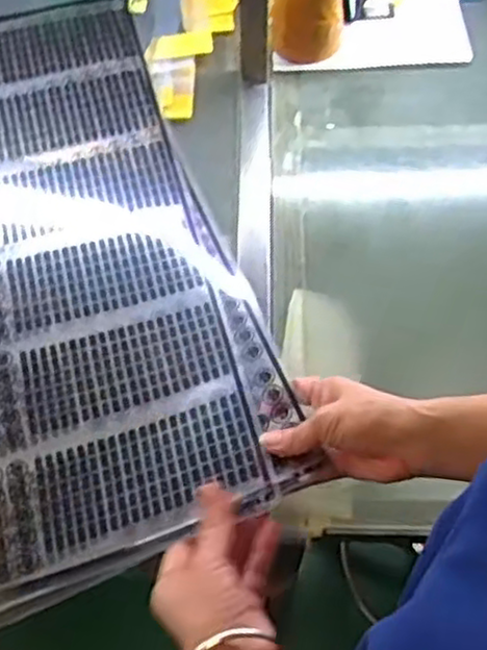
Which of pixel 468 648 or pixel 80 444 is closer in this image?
pixel 468 648

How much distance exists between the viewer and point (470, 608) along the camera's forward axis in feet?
0.906

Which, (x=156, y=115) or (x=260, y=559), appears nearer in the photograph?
(x=260, y=559)

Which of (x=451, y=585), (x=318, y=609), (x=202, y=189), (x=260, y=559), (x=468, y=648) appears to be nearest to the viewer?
(x=468, y=648)

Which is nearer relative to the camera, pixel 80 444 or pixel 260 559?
pixel 260 559

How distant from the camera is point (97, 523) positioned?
58.8cm

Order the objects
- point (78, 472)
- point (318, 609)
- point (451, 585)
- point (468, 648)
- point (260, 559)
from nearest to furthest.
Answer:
1. point (468, 648)
2. point (451, 585)
3. point (260, 559)
4. point (78, 472)
5. point (318, 609)

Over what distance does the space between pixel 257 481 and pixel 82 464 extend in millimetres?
150

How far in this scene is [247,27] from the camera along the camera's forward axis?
817mm

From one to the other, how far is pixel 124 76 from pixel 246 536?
0.521 meters

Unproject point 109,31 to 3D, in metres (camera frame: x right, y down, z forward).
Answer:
(-0.152, -0.334, 0.859)

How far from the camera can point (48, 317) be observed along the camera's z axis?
692 millimetres

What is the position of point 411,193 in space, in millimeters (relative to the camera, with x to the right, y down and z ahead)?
(240, -188, 1095)

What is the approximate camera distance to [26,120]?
0.805 m

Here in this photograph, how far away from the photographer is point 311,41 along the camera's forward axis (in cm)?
83.1

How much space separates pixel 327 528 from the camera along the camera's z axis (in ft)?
1.992

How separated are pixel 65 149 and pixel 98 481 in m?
0.362

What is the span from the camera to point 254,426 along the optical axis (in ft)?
1.996

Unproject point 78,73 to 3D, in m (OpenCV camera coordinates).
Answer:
(-0.181, -0.277, 0.831)

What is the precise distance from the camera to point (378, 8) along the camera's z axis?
2.899 feet

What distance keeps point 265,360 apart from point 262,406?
0.042 metres

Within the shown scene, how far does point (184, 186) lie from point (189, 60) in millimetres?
161

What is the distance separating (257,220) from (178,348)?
6.88 inches
